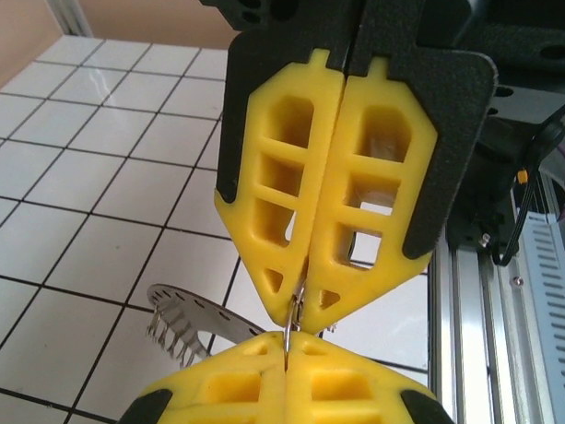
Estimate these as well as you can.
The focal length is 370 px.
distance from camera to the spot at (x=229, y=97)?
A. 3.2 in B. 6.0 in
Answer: A
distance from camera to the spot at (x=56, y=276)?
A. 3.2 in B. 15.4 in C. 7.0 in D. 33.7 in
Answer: B
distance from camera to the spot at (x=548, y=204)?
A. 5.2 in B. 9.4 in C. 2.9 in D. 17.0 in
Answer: D
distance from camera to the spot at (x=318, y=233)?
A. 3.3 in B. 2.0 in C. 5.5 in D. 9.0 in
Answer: A
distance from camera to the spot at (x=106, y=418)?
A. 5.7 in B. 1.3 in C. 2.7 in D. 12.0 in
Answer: D
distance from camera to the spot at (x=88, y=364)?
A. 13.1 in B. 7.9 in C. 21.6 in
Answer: A
